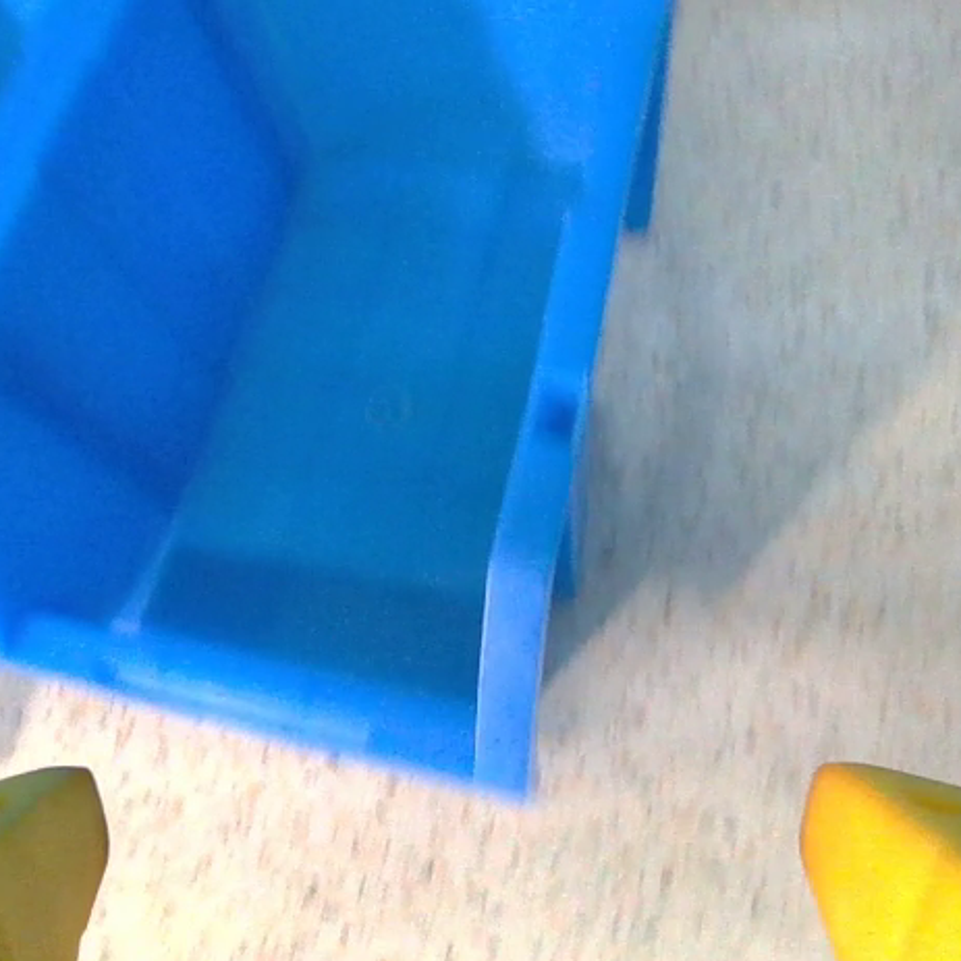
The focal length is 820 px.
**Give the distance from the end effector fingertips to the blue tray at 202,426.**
21.4cm

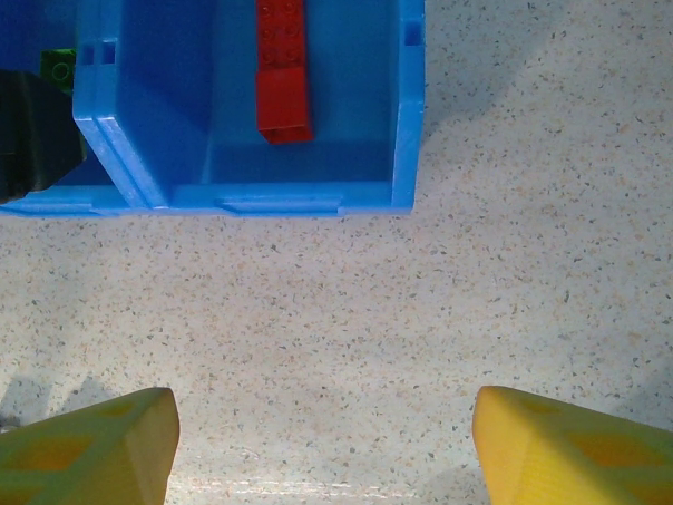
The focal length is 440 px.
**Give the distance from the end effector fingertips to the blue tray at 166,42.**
23.1cm

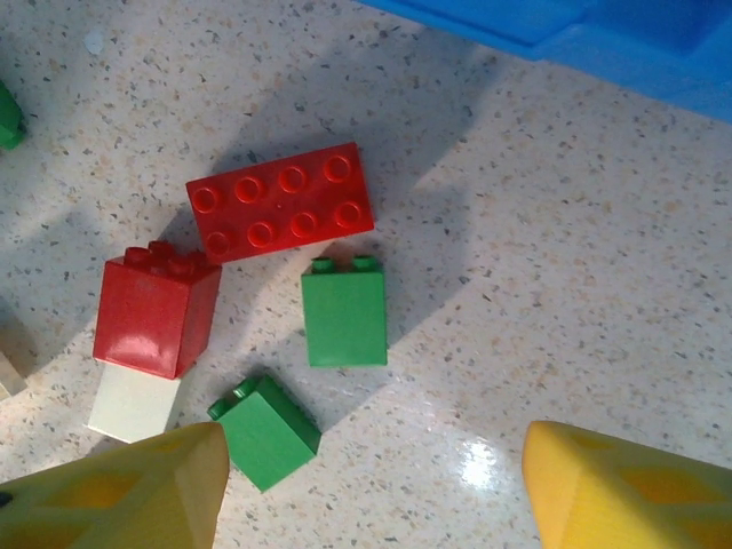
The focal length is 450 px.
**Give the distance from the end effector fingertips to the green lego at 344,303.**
8.3cm

